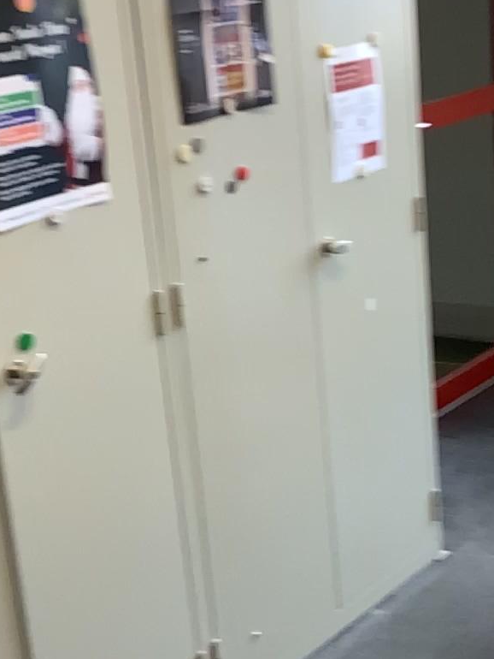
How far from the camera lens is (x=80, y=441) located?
2.57 m

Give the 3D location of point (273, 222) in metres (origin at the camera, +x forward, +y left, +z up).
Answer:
(3.05, -0.06, 0.24)

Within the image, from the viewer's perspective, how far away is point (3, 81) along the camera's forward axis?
7.65ft

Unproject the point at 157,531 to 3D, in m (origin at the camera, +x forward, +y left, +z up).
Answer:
(2.80, 0.18, -0.42)

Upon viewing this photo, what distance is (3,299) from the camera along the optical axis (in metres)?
2.37

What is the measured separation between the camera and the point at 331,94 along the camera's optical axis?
3170 millimetres

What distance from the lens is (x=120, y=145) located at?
103 inches

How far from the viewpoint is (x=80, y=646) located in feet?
8.59

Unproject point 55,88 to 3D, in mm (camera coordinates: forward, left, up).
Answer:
(2438, 342, 429)

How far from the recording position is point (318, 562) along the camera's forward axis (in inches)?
131

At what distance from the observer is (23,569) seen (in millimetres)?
2454

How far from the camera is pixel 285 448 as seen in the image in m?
3.18
